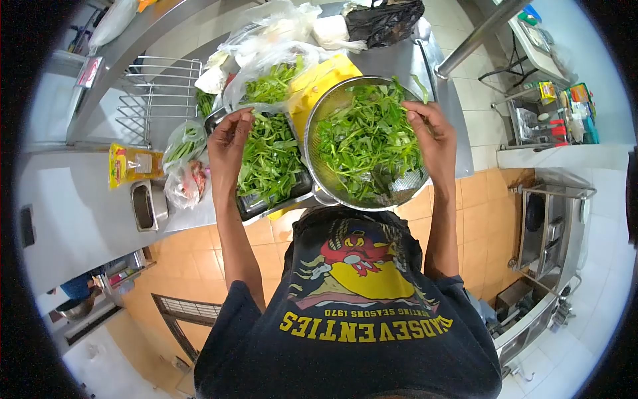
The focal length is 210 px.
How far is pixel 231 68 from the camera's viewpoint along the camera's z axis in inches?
19.73

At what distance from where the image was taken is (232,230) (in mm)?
310

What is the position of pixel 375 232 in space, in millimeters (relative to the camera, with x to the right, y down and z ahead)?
(94, 72, 424)

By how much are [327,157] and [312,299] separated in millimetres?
338

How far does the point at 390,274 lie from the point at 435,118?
9.55 inches

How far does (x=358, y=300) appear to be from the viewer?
238 mm

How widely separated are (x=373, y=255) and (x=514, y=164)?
1.801 m

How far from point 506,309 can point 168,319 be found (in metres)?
3.895

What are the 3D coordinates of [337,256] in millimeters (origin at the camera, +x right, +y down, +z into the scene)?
(12, 98, 337)

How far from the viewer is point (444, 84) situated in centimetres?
49.5

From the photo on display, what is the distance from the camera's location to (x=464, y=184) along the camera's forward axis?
1344 millimetres

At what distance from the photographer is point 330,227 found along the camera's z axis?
43.8 cm

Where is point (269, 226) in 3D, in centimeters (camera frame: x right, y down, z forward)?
(-45.0, 20.4, 144.1)

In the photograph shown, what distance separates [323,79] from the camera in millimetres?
492

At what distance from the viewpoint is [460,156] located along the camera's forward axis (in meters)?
0.518

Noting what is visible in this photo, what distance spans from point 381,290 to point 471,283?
175.3 cm

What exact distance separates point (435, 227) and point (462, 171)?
12.19 inches

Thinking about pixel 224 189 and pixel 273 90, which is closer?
pixel 224 189

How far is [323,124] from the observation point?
1.516 ft
